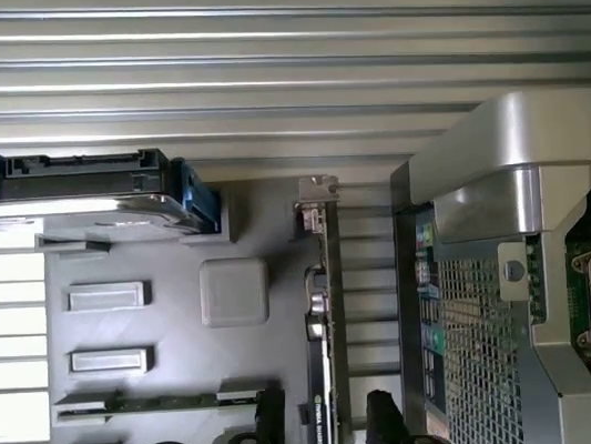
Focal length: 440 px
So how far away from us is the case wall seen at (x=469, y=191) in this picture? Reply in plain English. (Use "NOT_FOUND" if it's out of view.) The camera is 0.221m from the case wall seen at (x=469, y=191).
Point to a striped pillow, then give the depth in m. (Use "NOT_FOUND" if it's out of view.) NOT_FOUND
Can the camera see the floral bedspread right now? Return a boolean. False
